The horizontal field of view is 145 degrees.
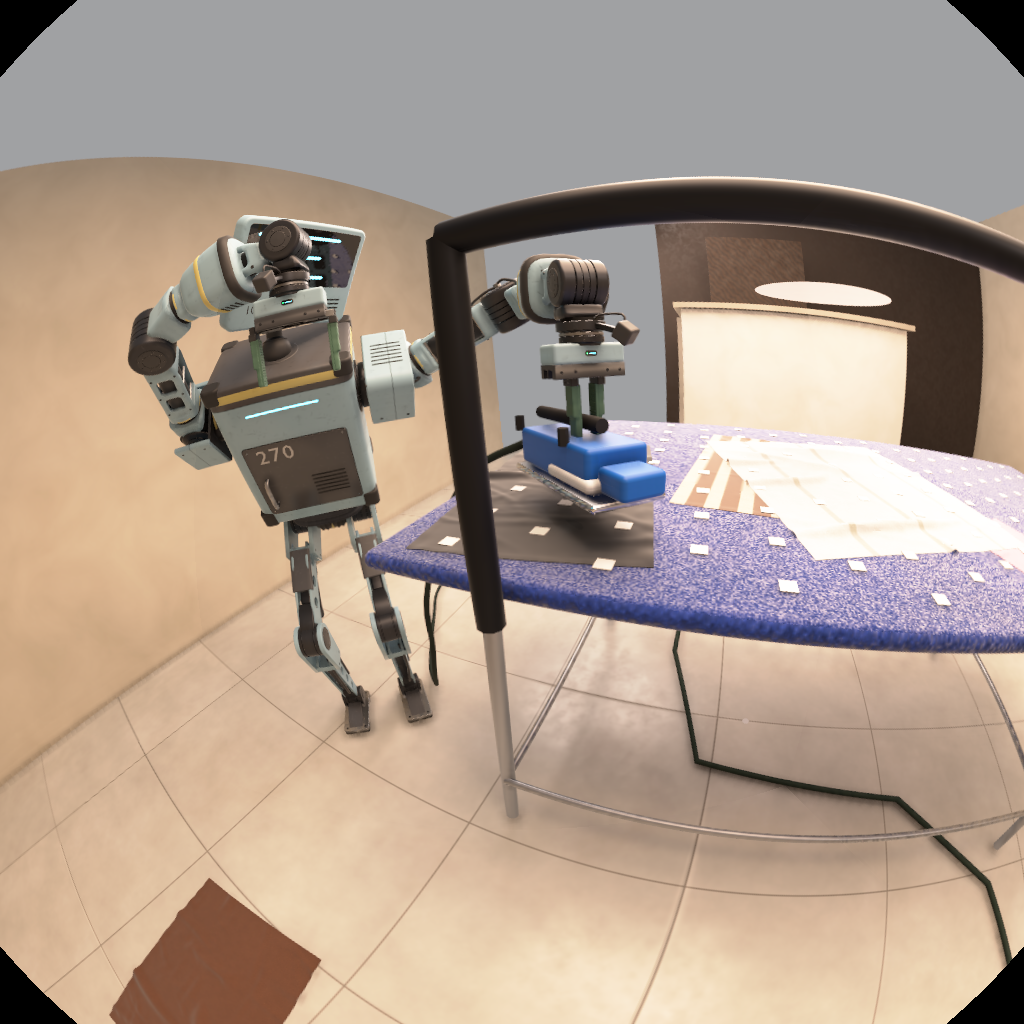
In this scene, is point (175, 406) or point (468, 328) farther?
point (175, 406)

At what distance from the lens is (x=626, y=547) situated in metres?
0.52

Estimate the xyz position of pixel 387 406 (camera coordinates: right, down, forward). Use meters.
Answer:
(-0.278, -0.236, 0.855)

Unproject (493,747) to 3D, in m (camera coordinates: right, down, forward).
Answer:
(-0.058, 0.744, 1.130)

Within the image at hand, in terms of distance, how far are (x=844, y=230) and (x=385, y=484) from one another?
9.902 feet

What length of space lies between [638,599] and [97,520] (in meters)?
2.13

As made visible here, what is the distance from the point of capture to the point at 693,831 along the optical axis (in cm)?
60.4

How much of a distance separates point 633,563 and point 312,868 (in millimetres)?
1156

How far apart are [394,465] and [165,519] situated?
177.2 cm

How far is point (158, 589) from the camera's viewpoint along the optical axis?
144.0 cm

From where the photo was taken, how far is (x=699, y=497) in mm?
662

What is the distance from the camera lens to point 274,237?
0.42 m

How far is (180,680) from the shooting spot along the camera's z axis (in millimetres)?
1349

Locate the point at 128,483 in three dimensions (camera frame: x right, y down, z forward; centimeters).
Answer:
(-177.9, -13.2, 127.5)

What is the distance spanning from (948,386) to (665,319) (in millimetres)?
2675

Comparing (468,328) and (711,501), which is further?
(711,501)

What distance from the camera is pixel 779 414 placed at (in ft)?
6.17

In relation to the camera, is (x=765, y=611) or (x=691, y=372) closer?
(x=765, y=611)

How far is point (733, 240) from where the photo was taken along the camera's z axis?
85.68 inches

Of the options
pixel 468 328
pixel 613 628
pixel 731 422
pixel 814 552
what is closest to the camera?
pixel 468 328

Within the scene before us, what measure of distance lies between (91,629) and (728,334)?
356.2cm

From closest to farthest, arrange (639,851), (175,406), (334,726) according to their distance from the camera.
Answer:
(175,406) → (639,851) → (334,726)

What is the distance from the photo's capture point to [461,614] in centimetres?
183.1
